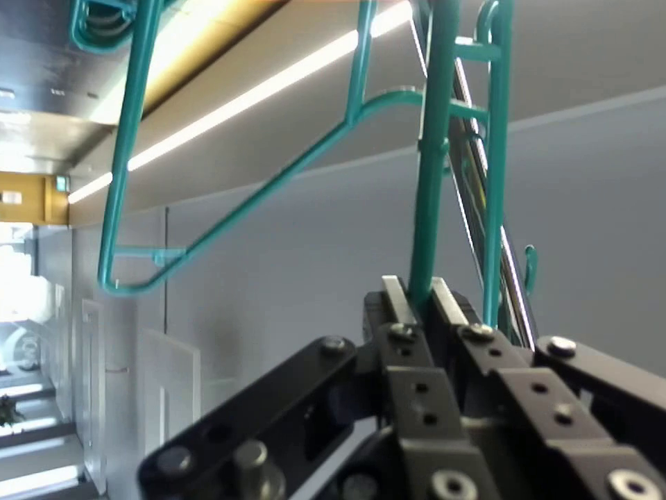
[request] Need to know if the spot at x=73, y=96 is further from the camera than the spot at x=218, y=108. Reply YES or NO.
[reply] YES
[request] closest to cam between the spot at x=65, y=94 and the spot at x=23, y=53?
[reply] spot at x=23, y=53
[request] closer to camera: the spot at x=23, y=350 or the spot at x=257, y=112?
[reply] spot at x=257, y=112
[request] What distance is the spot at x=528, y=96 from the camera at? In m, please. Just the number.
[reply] 1.60
